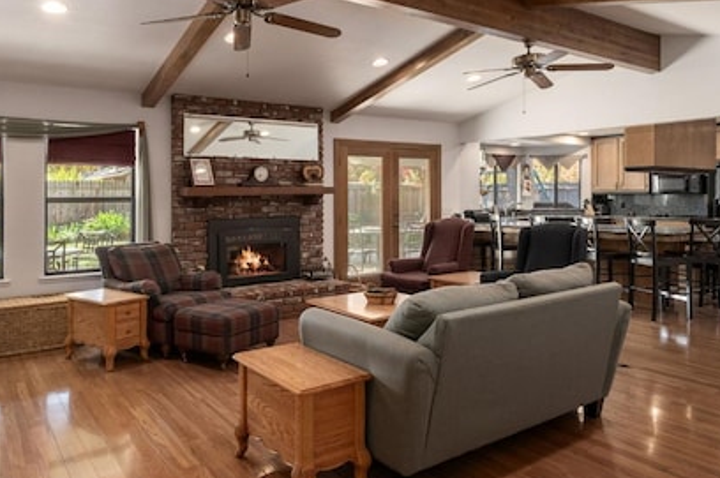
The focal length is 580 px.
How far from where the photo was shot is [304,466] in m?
2.54

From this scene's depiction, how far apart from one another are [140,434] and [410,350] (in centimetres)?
175

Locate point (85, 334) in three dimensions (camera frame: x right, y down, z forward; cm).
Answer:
(-227, 78, 467)

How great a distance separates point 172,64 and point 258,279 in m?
2.76

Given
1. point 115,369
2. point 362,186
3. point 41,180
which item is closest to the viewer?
point 115,369

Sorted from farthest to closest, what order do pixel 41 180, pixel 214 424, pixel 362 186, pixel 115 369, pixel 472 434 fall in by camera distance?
1. pixel 362 186
2. pixel 41 180
3. pixel 115 369
4. pixel 214 424
5. pixel 472 434

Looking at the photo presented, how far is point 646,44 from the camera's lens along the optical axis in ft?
20.0

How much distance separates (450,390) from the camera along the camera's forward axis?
2.67 m

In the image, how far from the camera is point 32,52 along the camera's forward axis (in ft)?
15.2

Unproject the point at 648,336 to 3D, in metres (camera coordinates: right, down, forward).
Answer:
(2.64, 0.88, 5.60)

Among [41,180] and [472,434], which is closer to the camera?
[472,434]

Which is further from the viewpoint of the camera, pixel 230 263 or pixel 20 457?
pixel 230 263

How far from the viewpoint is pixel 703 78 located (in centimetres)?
609

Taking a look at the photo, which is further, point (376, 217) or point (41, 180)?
point (376, 217)

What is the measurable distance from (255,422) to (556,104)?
246 inches

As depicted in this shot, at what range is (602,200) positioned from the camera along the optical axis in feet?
31.2

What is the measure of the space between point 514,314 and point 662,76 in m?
4.86

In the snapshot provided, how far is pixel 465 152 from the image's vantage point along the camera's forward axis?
9.17 metres

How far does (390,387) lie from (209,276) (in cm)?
335

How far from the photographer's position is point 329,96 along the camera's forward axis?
6998mm

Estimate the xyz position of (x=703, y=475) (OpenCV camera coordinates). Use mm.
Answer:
(1626, 1120, 2964)

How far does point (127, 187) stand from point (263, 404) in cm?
407

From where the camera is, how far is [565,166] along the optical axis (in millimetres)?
11148
